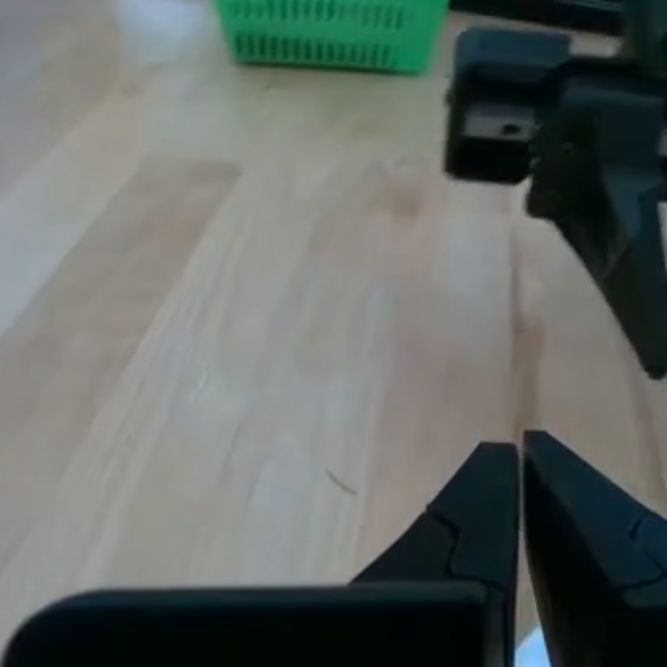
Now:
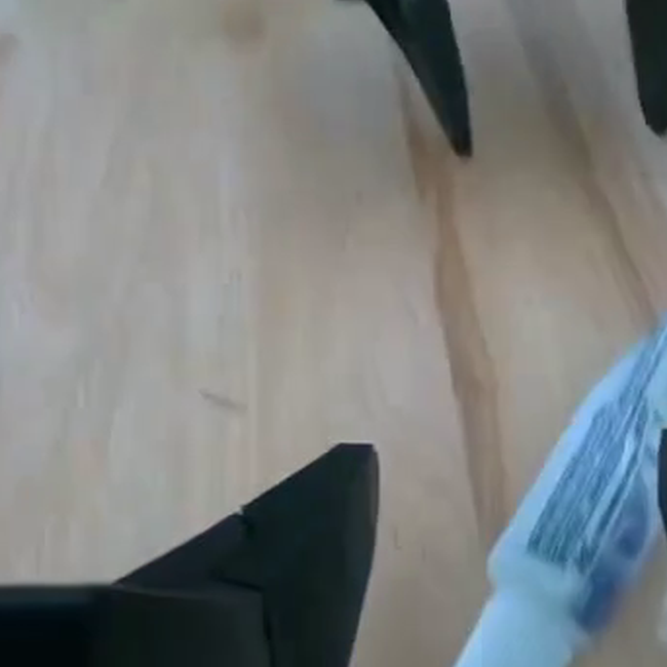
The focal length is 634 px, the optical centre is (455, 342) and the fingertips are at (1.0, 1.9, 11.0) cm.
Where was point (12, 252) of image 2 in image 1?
[208, 325]
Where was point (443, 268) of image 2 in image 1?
[519, 427]
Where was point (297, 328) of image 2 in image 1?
[405, 443]
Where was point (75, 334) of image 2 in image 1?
[244, 401]
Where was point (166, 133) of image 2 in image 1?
[335, 271]
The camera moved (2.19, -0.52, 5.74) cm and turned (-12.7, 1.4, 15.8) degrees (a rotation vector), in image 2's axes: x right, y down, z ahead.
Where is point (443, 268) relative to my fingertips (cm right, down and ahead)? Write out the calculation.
Same point in image 1: (519, 427)
Lens distortion: small
With the camera's turn undone = (519, 427) rotated by (12.7, -1.4, -15.8) degrees = (505, 269)
Disparity in x = 505 − 443 = 62 px
Pixels from centre = 505 − 455 = 50 px
Depth = (focal length × move right − pixels from centre × move ahead) / disparity = (634 × 2.19 − 50 × 5.74) / 62 = (1388.46 − 287) / 62 = 1101.46 / 62 = 17.8 cm
Right of the camera = (x − centre x) × depth / focal length = (443 − 455) × 17.8 / 634 = -0.3 cm
Down from the camera = (y − centre y) × depth / focal length = (268 − 342) × 17.8 / 634 = -2.1 cm
Offset = (right, down, depth) − fingertips = (-0.3, -2.1, 17.8) − (1.0, 1.9, 11.0) = (-1.3, -4.0, 6.8) cm
Between the fingers? no
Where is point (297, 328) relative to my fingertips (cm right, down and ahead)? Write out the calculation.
Same point in image 1: (405, 443)
Lens distortion: small
With the camera's turn undone = (405, 443) rotated by (12.7, -1.4, -15.8) degrees = (400, 315)
Disparity in x = 400 − 297 = 103 px
Pixels from centre = 400 − 455 = -55 px
Depth = (focal length × move right − pixels from centre × move ahead) / disparity = (634 × 2.19 − (-55) × 5.74) / 103 = (1388.46 − (-315.7)) / 103 = 1704.16 / 103 = 16.5 cm
Right of the camera = (x − centre x) × depth / focal length = (297 − 455) × 16.5 / 634 = -4.1 cm
Down from the camera = (y − centre y) × depth / focal length = (328 − 342) × 16.5 / 634 = -0.4 cm
Offset = (right, down, depth) − fingertips = (-4.1, -0.4, 16.5) − (1.0, 1.9, 11.0) = (-5.1, -2.3, 5.5) cm
Between the fingers? no
